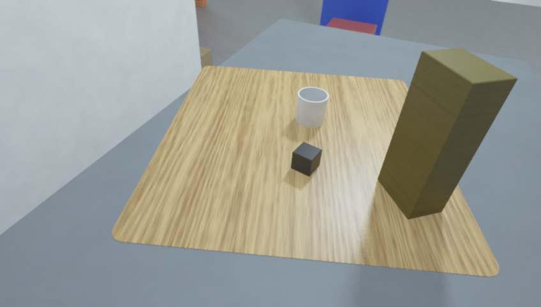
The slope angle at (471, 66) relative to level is 0°.
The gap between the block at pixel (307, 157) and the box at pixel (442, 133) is 7 cm.
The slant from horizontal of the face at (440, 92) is 90°.
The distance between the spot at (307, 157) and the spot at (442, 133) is 15 cm.
